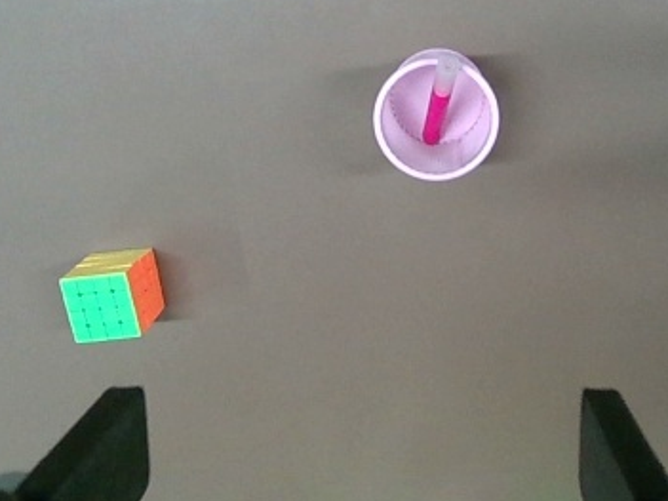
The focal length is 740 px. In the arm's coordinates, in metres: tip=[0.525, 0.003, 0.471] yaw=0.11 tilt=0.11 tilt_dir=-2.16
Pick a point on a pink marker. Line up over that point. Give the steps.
Pink marker: at (450, 65)
Going straight down, the gripper lands at: (436, 136)
Gap right in the picture ≈ 0.014 m
Gap up in the picture ≈ 0.063 m
Picture right, in the arm's axes = (cos(yaw), sin(yaw)) = (cos(0.11), sin(0.11)) = (0.994, 0.110)
Picture up, in the arm's axes = (-sin(yaw), cos(yaw)) = (-0.110, 0.994)
Move = gap right × picture right + gap up × picture up = 0.014 × (0.994, 0.110) + 0.063 × (-0.110, 0.994) = (0.007, 0.064) m
Goal = tip + move = (0.525, 0.003) + (0.007, 0.064) = (0.532, 0.067) m
Distance to move = √(0.007² + 0.064²) = 0.064 m
Already lined up (within 0.02 m)? 0.064 ≥ 0.02, so no
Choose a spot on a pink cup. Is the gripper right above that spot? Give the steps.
Pink cup: at (450, 155)
Going straight down, the gripper lands at: (436, 136)
Gap right in the picture ≈ 0.012 m
Gap up in the picture ≈ -0.011 m
Picture right, in the arm's axes = (cos(yaw), sin(yaw)) = (cos(0.11), sin(0.11)) = (0.994, 0.110)
Picture up, in the arm's axes = (-sin(yaw), cos(yaw)) = (-0.110, 0.994)
Move = gap right × picture right + gap up × picture up = 0.012 × (0.994, 0.110) + (-0.011) × (-0.110, 0.994) = (0.013, -0.010) m
Goal = tip + move = (0.525, 0.003) + (0.013, -0.010) = (0.538, -0.007) m
Distance to move = √(0.013² + (-0.010)²) = 0.016 m
Lined up (within 0.02 m)? 0.016 < 0.02, so yes
